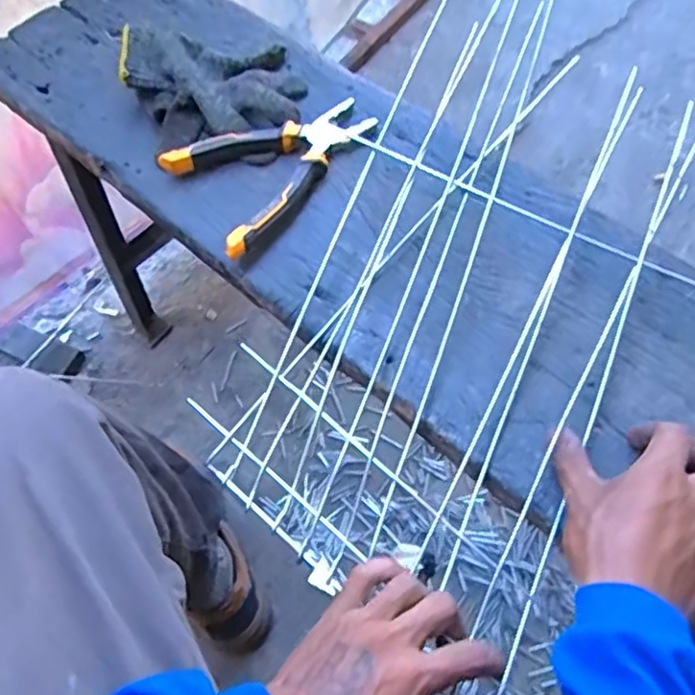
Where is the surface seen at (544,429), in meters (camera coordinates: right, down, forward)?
(0.143, 0.059, 0.474)

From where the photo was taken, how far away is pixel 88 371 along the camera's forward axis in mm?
981

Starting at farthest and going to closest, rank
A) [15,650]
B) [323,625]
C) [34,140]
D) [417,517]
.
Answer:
[34,140] → [417,517] → [323,625] → [15,650]

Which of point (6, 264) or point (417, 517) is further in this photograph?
point (6, 264)

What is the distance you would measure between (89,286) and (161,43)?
0.514 meters

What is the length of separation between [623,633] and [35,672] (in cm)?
31.1

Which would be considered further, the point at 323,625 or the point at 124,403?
the point at 124,403

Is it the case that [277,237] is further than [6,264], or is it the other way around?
[6,264]

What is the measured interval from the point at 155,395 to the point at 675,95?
1011 millimetres

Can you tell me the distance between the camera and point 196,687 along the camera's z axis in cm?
37.4

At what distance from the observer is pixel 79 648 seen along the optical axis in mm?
377

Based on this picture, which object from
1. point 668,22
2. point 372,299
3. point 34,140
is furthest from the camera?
point 668,22

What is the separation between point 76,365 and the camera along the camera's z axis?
0.978 meters

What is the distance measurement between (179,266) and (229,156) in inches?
19.12

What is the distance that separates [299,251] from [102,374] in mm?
537

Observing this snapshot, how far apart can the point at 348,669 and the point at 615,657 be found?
0.490 ft

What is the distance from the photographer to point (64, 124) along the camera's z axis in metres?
0.655

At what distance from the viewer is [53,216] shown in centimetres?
101.8

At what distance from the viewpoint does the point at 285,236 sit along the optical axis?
56.7 centimetres

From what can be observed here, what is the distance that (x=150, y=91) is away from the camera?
0.626 meters

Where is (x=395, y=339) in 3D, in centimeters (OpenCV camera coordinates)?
(3.7, -0.6, 50.8)

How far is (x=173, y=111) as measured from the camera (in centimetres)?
60.5

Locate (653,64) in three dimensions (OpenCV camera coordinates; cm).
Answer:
(55.4, -51.2, 119.0)
